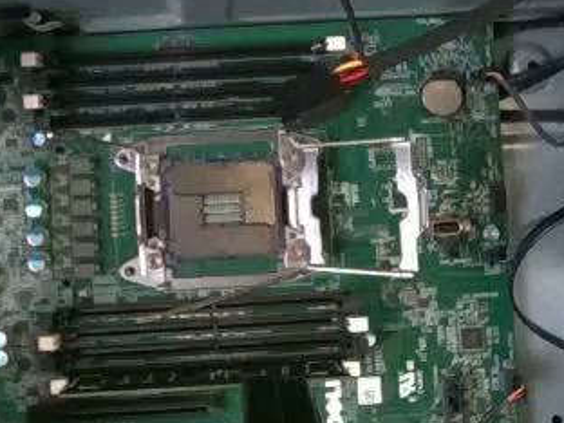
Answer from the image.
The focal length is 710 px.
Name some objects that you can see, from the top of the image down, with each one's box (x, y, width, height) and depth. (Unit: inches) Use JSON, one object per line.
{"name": "black RAM slot", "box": [65, 40, 271, 27], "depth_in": 13.9}
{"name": "black RAM slot", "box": [43, 61, 277, 26], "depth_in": 13.9}
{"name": "black RAM slot", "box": [49, 69, 249, 23], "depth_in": 13.9}
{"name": "black RAM slot", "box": [52, 83, 225, 27], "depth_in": 13.9}
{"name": "black RAM slot", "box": [51, 101, 227, 29], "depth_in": 13.9}
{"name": "black RAM slot", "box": [67, 291, 278, 29], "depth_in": 13.7}
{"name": "black RAM slot", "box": [65, 307, 269, 31], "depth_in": 13.7}
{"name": "black RAM slot", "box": [65, 324, 278, 32], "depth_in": 13.7}
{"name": "black RAM slot", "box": [65, 342, 280, 34], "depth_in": 13.6}
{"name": "black RAM slot", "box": [67, 358, 276, 38], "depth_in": 13.2}

